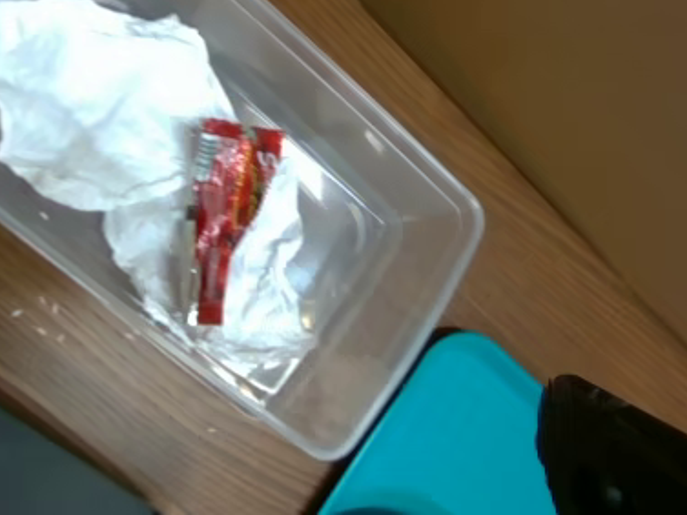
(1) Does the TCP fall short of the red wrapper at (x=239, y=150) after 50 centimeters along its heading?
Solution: no
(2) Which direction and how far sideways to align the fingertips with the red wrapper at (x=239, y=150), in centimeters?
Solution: 1.3 centimeters left
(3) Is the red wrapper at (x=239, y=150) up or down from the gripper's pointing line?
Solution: down
